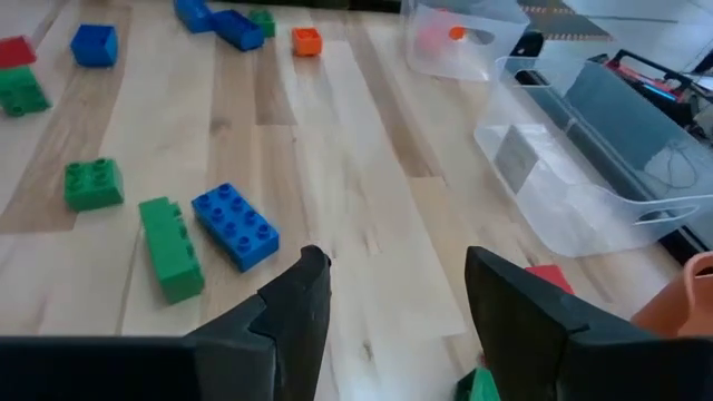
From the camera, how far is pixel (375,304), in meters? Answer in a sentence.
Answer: In camera coordinates, pixel (375,304) has a depth of 0.252m.
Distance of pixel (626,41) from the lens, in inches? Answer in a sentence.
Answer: Relative to the camera, pixel (626,41) sits at a depth of 123.5in.
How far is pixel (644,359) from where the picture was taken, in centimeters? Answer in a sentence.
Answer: The z-distance from the camera to pixel (644,359) is 4.5cm.
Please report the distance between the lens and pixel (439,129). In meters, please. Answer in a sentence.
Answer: The range from the camera to pixel (439,129) is 0.402m.
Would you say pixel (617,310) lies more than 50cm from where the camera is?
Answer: no
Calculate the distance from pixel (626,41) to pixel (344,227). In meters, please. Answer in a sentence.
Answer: The segment joining pixel (626,41) and pixel (344,227) has a length of 3.961m.
